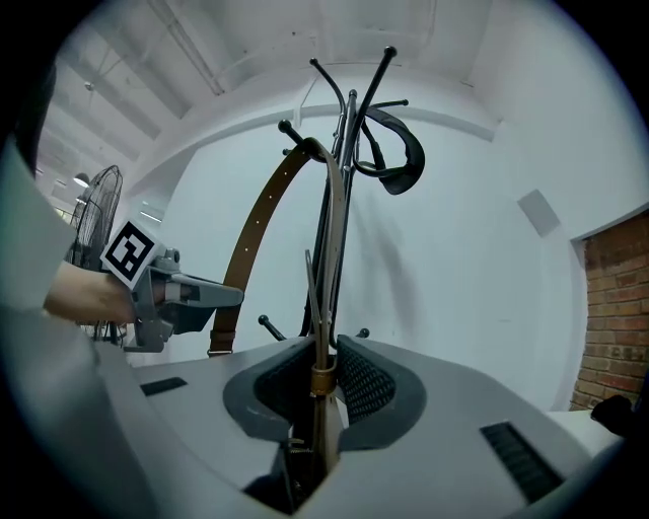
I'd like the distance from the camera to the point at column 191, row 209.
The depth is 76.4 cm.
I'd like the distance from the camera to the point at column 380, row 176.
The depth is 25.5 cm.
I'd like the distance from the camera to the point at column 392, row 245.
The depth is 50.0 cm.
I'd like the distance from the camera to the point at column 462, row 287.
The depth is 42.3 cm.
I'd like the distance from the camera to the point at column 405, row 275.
The depth is 47.1 cm.
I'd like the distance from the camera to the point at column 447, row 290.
The depth is 43.2 cm.
